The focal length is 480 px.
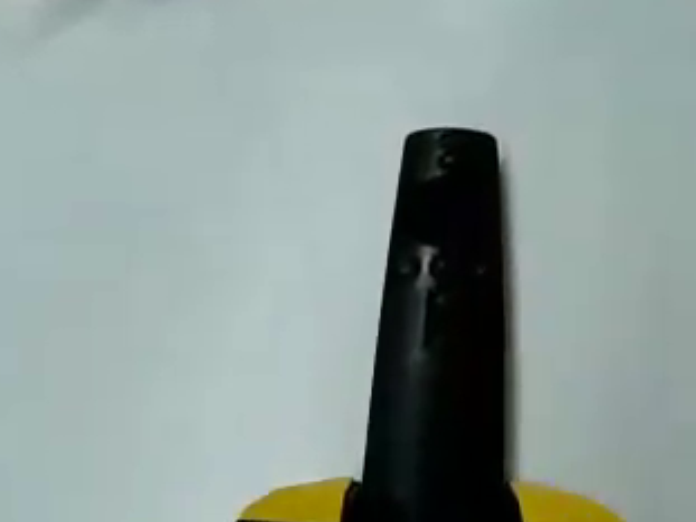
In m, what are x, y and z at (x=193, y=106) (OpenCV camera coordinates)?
(-0.085, -0.080, 0.235)

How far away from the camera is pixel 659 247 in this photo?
5.88 inches

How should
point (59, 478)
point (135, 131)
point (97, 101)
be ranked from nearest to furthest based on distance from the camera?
point (59, 478) → point (135, 131) → point (97, 101)

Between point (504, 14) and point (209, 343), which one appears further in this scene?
point (504, 14)

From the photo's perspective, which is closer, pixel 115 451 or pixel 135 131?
pixel 115 451

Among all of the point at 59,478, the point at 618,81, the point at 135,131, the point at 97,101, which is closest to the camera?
the point at 59,478

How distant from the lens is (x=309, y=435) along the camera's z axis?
13.6 cm

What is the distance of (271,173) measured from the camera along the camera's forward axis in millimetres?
197

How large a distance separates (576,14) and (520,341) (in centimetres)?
22.6

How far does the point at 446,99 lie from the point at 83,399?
0.659ft

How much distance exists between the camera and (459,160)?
0.146 meters

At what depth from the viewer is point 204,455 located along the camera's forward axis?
13.7 centimetres

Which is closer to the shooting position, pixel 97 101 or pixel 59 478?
pixel 59 478

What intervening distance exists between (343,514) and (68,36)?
1.438 feet

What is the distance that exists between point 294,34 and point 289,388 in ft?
0.684

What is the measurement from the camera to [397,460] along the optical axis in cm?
10.6

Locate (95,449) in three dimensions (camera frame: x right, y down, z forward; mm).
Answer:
(-93, 66, 142)

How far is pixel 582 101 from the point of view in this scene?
19.7cm

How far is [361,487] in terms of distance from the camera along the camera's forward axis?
10.7cm

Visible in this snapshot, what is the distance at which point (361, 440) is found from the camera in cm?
13.3

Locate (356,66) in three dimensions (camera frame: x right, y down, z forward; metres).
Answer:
(0.002, -0.101, 0.231)

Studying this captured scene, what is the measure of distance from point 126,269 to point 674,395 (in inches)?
8.20

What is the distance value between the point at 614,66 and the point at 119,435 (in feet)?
0.939
